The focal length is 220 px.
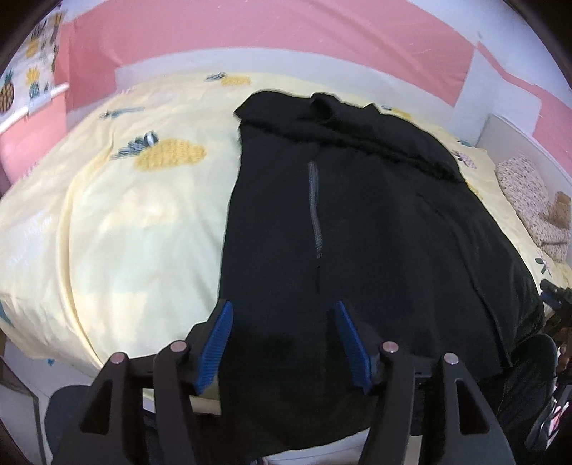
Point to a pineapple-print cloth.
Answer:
(33, 75)

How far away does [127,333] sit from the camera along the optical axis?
4.69 inches

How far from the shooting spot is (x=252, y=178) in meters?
0.21

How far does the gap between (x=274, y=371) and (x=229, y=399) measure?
3.1cm

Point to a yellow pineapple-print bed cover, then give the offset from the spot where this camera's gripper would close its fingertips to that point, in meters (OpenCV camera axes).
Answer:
(118, 221), offset (-0.166, -0.061, 0.044)

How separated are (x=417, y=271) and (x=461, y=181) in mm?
388

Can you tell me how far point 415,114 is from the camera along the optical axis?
2.668 ft

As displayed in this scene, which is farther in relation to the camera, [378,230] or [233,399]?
[378,230]

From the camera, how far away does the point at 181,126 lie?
351 mm

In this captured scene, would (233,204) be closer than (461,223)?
Yes

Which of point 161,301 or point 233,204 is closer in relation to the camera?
point 161,301

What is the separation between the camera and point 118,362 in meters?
0.06

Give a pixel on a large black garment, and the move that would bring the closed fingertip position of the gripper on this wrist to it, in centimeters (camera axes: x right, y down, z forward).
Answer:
[356, 221], offset (6.7, -5.8, 6.2)

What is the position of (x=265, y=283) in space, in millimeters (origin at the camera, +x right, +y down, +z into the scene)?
(-12, 24, 142)

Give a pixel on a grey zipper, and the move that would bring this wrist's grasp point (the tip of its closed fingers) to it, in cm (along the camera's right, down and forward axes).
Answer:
(314,211), offset (2.8, -6.7, 6.4)

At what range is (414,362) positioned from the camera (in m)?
0.07

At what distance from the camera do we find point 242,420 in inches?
3.67

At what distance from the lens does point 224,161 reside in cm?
27.8

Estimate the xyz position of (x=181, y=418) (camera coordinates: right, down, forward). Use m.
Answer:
(-0.027, 0.045, 0.040)

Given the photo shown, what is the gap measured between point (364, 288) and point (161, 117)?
525 mm

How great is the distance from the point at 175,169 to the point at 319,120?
244mm
